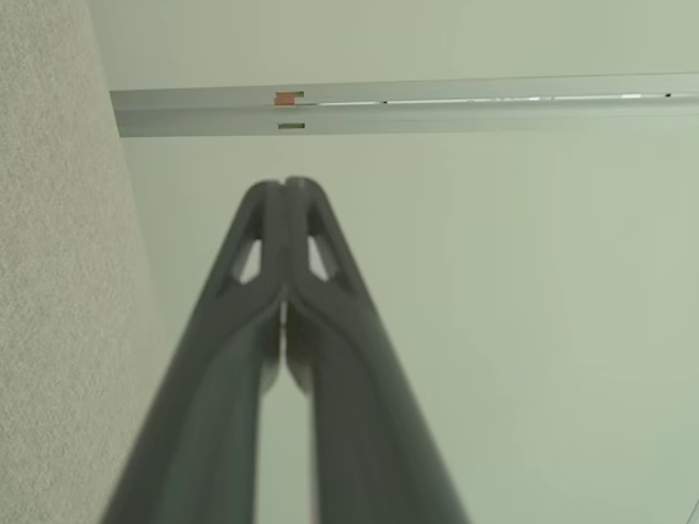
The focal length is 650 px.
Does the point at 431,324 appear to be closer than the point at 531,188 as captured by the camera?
No

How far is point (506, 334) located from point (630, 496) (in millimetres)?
471

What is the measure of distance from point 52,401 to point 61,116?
157 mm

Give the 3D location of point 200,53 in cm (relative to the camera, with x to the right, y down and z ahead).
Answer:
(-17.2, -24.2, 71.1)

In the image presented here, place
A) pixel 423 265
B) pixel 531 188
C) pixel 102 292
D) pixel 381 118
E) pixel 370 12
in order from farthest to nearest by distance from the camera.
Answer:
pixel 423 265 → pixel 531 188 → pixel 381 118 → pixel 370 12 → pixel 102 292

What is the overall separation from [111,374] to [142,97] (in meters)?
0.426

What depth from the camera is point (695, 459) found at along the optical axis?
3.920 feet

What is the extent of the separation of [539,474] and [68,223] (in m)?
1.060

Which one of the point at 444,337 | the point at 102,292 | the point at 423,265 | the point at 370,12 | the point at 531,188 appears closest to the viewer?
the point at 102,292

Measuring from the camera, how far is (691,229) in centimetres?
89.7

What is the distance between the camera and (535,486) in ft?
4.046

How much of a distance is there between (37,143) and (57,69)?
5.1 cm

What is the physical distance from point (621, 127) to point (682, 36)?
0.401 ft

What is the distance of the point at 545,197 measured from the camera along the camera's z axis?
2.817ft

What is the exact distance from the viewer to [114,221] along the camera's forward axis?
0.444 metres

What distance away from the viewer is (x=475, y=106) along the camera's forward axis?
770mm

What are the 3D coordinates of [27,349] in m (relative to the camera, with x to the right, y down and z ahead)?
(-0.158, 0.044, 0.307)

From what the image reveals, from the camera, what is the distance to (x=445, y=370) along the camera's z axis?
1.048 metres

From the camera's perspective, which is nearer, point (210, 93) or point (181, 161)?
point (210, 93)

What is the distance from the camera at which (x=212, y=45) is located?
706mm

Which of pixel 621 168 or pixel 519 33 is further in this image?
pixel 621 168

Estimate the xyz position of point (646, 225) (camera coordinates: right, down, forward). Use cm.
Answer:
(38.2, -5.2, 88.9)

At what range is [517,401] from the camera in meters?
1.098
